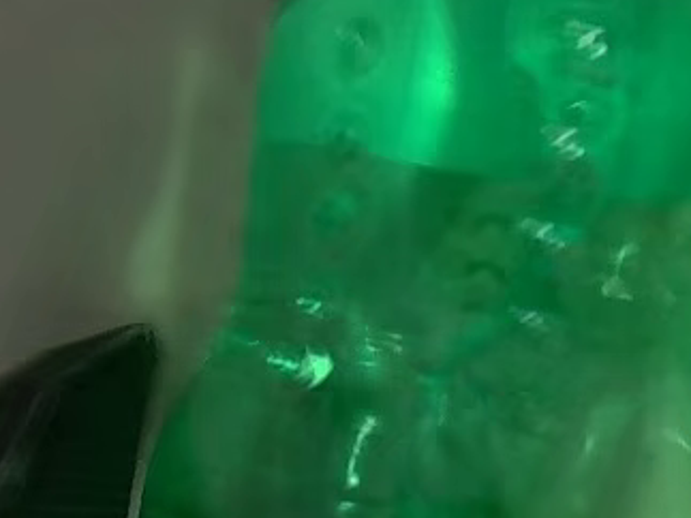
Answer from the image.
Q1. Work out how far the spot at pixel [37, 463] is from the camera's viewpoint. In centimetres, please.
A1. 6.7

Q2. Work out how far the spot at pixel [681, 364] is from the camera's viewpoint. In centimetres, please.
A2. 7.0

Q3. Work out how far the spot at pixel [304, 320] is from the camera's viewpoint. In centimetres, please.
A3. 7.7

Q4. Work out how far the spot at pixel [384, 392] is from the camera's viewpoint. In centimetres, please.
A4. 7.2

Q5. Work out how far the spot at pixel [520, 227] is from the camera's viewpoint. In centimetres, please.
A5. 7.3

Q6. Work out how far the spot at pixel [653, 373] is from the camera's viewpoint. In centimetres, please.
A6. 7.0

